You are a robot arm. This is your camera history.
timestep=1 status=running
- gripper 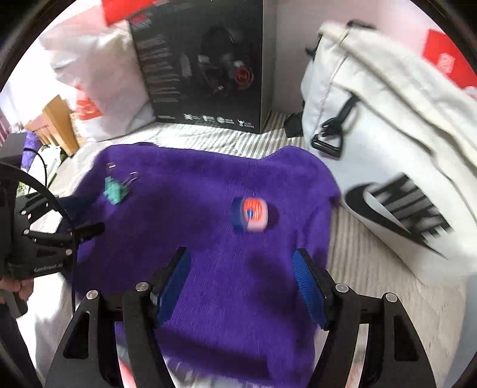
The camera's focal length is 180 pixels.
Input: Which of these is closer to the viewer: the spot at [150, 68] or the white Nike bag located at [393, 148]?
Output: white Nike bag located at [393, 148]
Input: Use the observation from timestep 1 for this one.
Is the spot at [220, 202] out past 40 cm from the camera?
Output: Nope.
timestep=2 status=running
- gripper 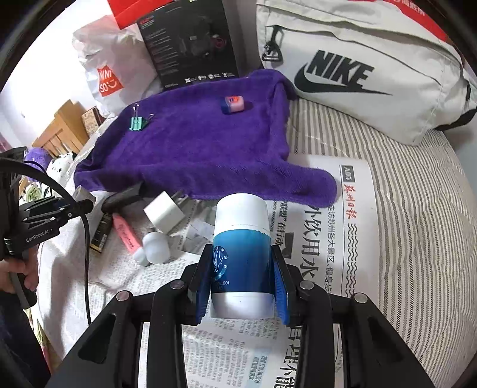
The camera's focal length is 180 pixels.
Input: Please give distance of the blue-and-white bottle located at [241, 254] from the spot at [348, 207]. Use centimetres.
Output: 11.3
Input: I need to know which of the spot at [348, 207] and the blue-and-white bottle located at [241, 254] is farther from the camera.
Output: spot at [348, 207]
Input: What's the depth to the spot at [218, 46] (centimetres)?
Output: 27.4
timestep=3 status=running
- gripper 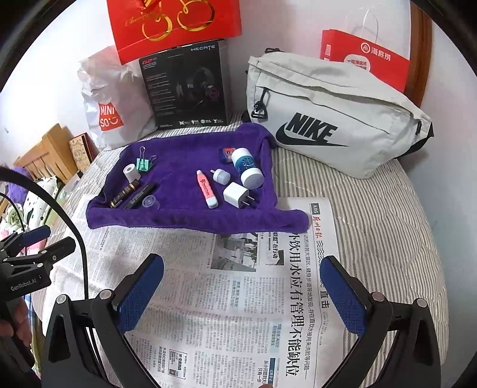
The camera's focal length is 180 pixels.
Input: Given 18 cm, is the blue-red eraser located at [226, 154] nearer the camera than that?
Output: Nope.
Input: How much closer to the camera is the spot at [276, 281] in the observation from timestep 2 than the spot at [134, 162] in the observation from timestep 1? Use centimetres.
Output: 14.4
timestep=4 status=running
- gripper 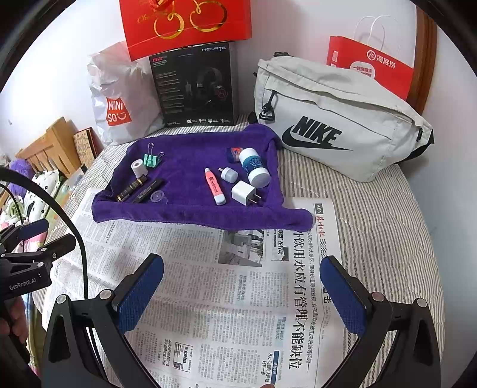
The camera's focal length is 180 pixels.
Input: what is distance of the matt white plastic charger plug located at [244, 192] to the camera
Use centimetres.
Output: 27.8
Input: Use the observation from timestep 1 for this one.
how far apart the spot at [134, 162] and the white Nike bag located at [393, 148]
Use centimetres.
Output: 31.2
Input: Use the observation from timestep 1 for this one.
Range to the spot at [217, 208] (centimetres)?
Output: 20.2
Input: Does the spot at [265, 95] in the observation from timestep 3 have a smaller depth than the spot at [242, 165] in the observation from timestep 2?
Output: Nope.
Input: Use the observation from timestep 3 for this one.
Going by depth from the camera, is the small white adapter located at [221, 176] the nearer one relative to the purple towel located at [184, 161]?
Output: Yep.
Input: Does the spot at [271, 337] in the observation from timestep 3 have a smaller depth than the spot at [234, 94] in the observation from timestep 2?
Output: Yep.
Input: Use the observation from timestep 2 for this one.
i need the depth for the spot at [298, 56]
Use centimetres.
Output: 19.4
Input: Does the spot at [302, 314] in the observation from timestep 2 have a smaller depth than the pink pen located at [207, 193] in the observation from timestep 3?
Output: Yep.
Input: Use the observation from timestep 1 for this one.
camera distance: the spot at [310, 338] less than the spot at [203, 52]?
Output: Yep.
